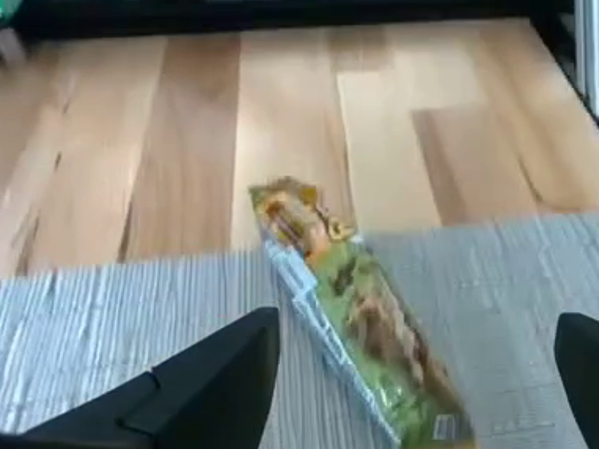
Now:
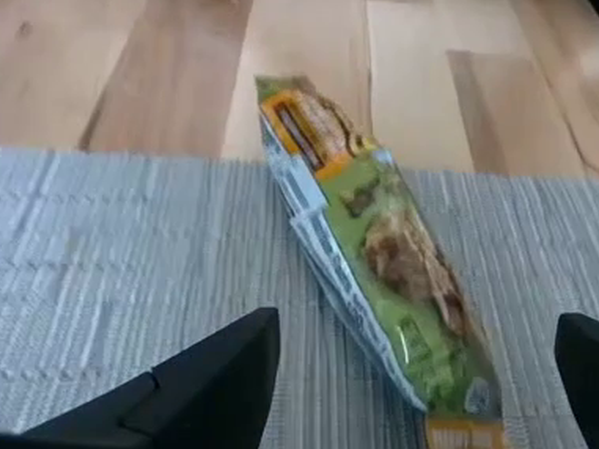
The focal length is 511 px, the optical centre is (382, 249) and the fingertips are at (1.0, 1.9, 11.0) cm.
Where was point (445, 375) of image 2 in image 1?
[414, 417]
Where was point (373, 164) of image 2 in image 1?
[349, 248]
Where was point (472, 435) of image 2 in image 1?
out of view
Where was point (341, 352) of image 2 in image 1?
[344, 399]
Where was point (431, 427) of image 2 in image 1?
out of view
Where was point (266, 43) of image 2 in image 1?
[255, 131]
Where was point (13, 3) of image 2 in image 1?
[45, 137]
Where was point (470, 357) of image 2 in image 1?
[433, 400]
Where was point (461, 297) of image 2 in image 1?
[426, 351]
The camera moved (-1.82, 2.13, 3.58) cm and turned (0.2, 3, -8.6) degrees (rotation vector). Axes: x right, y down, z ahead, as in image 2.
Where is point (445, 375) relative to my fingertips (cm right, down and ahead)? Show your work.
Same point in image 1: (414, 417)
Lens distortion: small
With the camera's turn undone = (414, 417) rotated by (-0.2, -3, 8.6) degrees = (362, 420)
Parallax in x = 362 - 445 = -83 px
Pixels from centre = 362 - 382 = -20 px
Depth = (focal length * move right - pixels from centre * move ahead) / parallax = (511 * (-1.82) - (-20) * 3.58) / (-83) = (-930.02 - (-71.6)) / (-83) = -858.42 / (-83) = 10.3 cm
Right of the camera = (x - centre x) * depth / focal length = (445 - 382) * 10.3 / 511 = 1.3 cm
Down from the camera = (y - centre y) * depth / focal length = (375 - 249) * 10.3 / 511 = 2.5 cm
From the fingertips = (right, down, depth) - fingertips = (1.3, 2.5, 10.3) - (1.0, 1.9, 11.0) = (0.3, 0.6, -0.7) cm
Between the fingers? yes
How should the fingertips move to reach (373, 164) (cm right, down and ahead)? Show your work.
Same point in image 1: (349, 248)
Lens distortion: small
With the camera's turn undone = (349, 248) rotated by (-0.2, -3, 8.6) degrees = (323, 243)
Parallax in y = 243 - 164 = 79 px
Pixels from centre = 243 - 249 = -6 px
Depth = (focal length * move down - pixels from centre * move ahead) / parallax = (511 * 2.13 - (-6) * 3.58) / 79 = (1088.43 - (-21.48)) / 79 = 1109.91 / 79 = 14.0 cm
Right of the camera = (x - centre x) * depth / focal length = (373 - 382) * 14.0 / 511 = -0.2 cm
Down from the camera = (y - centre y) * depth / focal length = (164 - 249) * 14.0 / 511 = -2.3 cm
From the fingertips = (right, down, depth) - fingertips = (-0.2, -2.3, 14.0) - (1.0, 1.9, 11.0) = (-1.2, -4.2, 3.0) cm
Between the fingers? no
